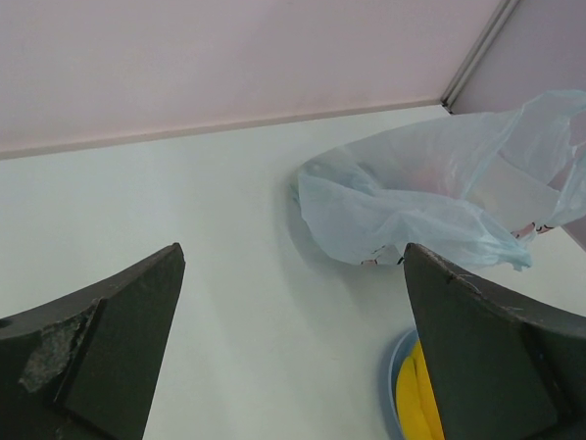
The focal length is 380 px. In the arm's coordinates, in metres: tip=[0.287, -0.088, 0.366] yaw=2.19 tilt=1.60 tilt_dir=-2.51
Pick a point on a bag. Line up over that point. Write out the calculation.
Bag: pixel (467, 187)
Going straight down, the gripper lands at: (225, 427)
Gap right in the picture ≈ 0.281 m
Gap up in the picture ≈ 0.267 m
Picture right, in the arm's axes = (cos(yaw), sin(yaw)) = (cos(2.19), sin(2.19)) = (-0.580, 0.814)
Picture up, in the arm's axes = (-sin(yaw), cos(yaw)) = (-0.814, -0.580)
Move = gap right · picture right + gap up · picture up = 0.281 · (-0.580, 0.814) + 0.267 · (-0.814, -0.580) = (-0.380, 0.074) m
Target = tip + move = (0.287, -0.088) + (-0.380, 0.074) = (-0.093, -0.014) m
Length of the move = √((-0.380)² + 0.074²) = 0.387 m
Lined up already (within 0.02 m)? 0.387 ≥ 0.02, so no
